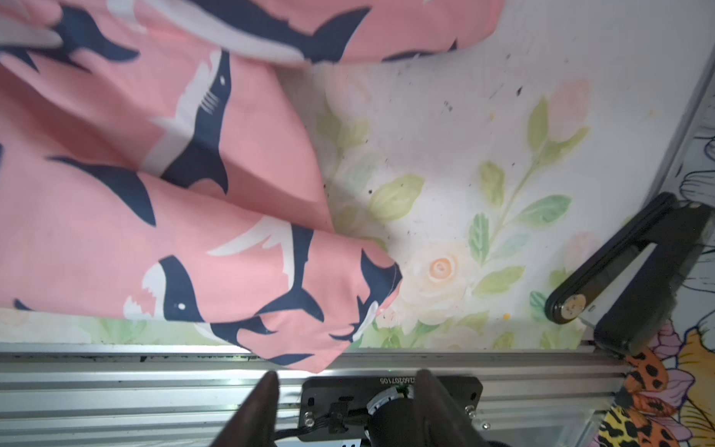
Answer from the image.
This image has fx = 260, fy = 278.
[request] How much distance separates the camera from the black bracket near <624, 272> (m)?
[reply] 0.264 m
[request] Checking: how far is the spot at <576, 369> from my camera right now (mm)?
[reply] 318 mm
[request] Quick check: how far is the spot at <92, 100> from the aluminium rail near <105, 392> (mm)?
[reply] 230 mm
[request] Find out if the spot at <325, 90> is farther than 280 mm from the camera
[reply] no
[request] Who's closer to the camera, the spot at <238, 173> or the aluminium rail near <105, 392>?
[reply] the spot at <238, 173>
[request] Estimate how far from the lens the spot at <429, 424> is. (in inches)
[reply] 3.0 in
